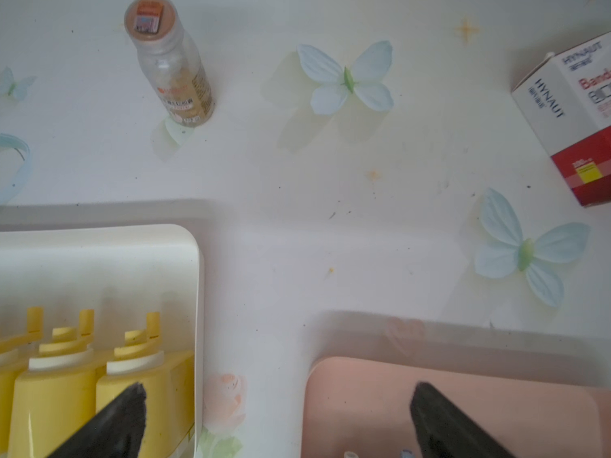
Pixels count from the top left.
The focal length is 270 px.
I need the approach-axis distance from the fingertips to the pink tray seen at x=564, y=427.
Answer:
8.1 cm
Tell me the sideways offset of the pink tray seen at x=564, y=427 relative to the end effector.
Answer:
right: 24.6 cm
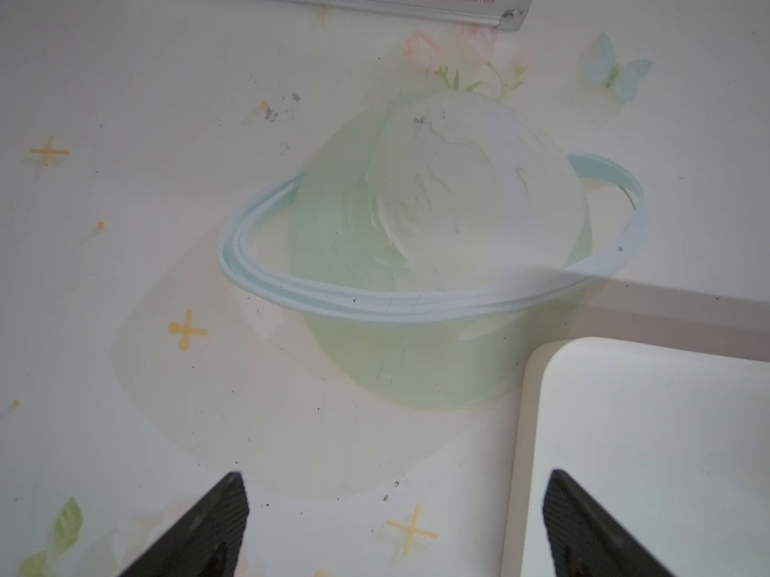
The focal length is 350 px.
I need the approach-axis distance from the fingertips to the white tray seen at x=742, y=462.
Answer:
9.4 cm
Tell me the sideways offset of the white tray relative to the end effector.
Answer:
right: 22.3 cm
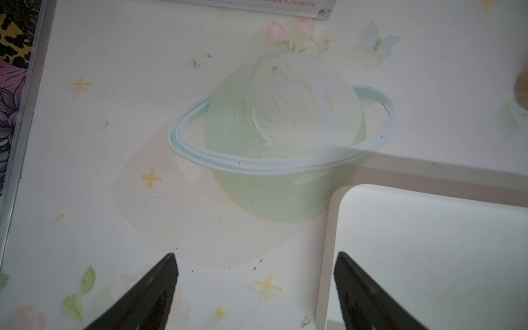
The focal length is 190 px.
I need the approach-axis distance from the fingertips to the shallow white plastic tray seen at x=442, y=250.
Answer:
8.6 cm
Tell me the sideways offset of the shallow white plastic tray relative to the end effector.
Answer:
right: 21.6 cm
